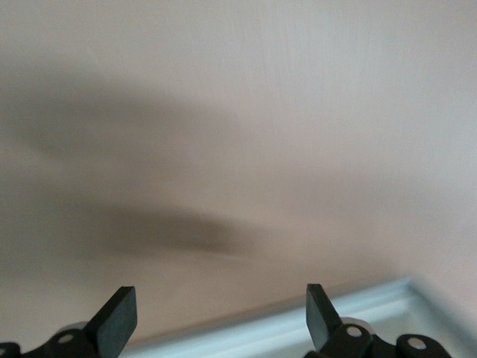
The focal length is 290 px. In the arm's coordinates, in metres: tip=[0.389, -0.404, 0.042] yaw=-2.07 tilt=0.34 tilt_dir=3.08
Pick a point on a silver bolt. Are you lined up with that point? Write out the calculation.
Silver bolt: at (414, 342)
Spot straight below the gripper: (216, 241)
Gap right in the picture ≈ 0.059 m
Gap up in the picture ≈ 0.033 m (measured in the arm's xy plane; from this camera angle, the point appears below the landing spot)
Picture right, in the arm's axes = (cos(yaw), sin(yaw)) = (cos(-2.07), sin(-2.07)) = (-0.479, -0.878)
Picture up, in the arm's axes = (-sin(yaw), cos(yaw)) = (0.878, -0.479)
Move = gap right × picture right + gap up × picture up = 0.059 × (-0.479, -0.878) + 0.033 × (0.878, -0.479) = (0.001, -0.068) m
Target = tip + move = (0.389, -0.404) + (0.001, -0.068) = (0.390, -0.472) m
Distance to move = √(0.001² + (-0.068)²) = 0.068 m
Lined up (within 0.02 m)? 0.068 ≥ 0.02, so no
